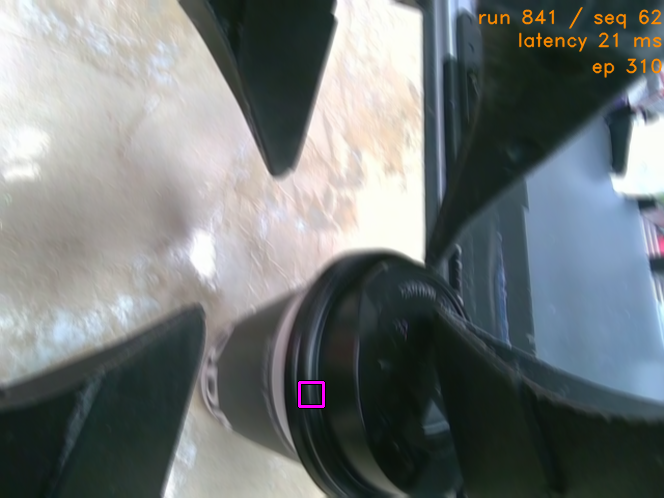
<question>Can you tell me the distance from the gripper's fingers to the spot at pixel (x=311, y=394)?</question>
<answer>I estimate 35 mm.</answer>
